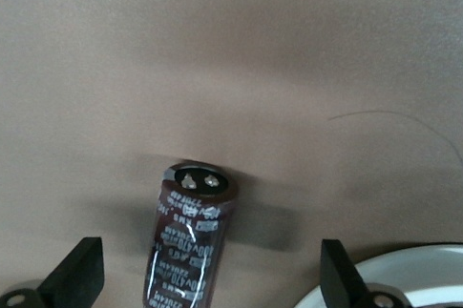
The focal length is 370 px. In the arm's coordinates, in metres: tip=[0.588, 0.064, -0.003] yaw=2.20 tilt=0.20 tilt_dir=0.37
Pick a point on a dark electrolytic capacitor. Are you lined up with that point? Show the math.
Dark electrolytic capacitor: pixel (199, 194)
Going straight down, the gripper lands at: (211, 259)
Gap right in the image: about -0.001 m
Gap up in the image: about 0.043 m
Image right, in the arm's axes = (cos(yaw), sin(yaw)) = (cos(2.20), sin(2.20)) = (-0.589, 0.808)
Image up, in the arm's axes = (-sin(yaw), cos(yaw)) = (-0.808, -0.589)
Move = gap right * image right + gap up * image up = -0.001 * (-0.589, 0.808) + 0.043 * (-0.808, -0.589) = (-0.034, -0.026) m
Target = tip + move = (0.588, 0.064) + (-0.034, -0.026) = (0.554, 0.038) m
Length of the move = sqrt((-0.034)^2 + (-0.026)^2) = 0.043 m
Lined up (within 0.02 m)? 0.043 >= 0.02, so no
